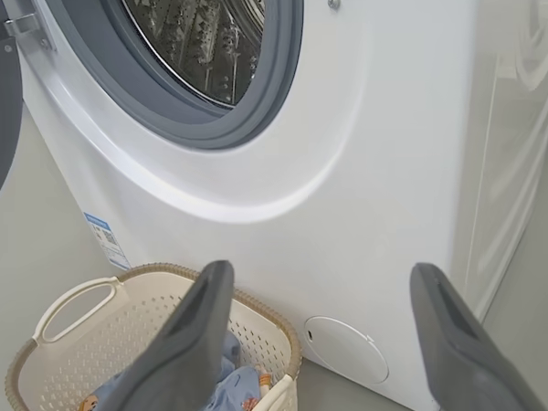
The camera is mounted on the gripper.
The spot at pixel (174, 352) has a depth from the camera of 8 centimetres.
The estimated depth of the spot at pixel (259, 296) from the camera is 54 centimetres.
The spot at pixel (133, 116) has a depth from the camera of 53 centimetres.
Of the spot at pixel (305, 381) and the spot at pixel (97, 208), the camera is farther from the spot at pixel (97, 208).
